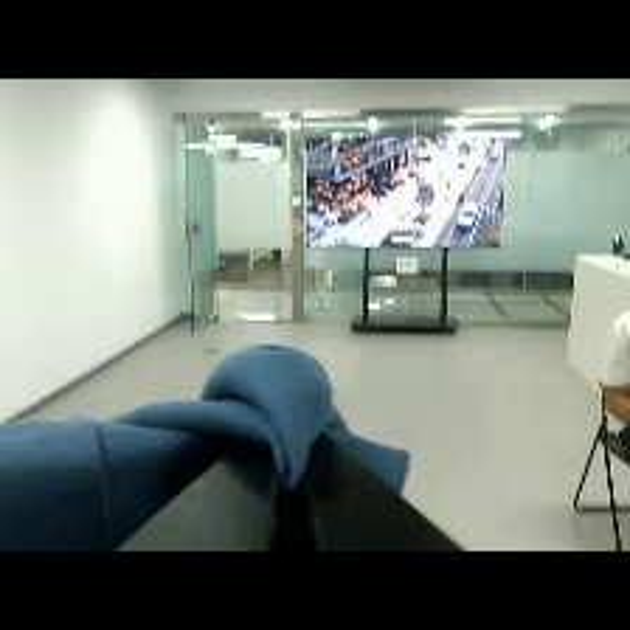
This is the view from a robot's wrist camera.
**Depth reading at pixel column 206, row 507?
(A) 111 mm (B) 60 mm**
(A)

